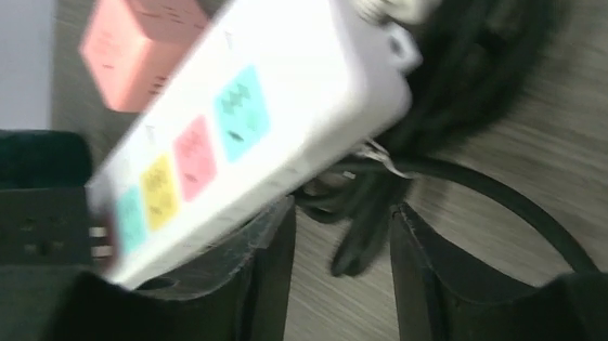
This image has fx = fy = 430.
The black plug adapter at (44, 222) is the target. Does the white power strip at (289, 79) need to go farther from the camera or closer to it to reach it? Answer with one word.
farther
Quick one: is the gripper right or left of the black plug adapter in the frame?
right
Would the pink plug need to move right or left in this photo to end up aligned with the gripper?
right
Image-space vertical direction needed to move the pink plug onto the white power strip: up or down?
down
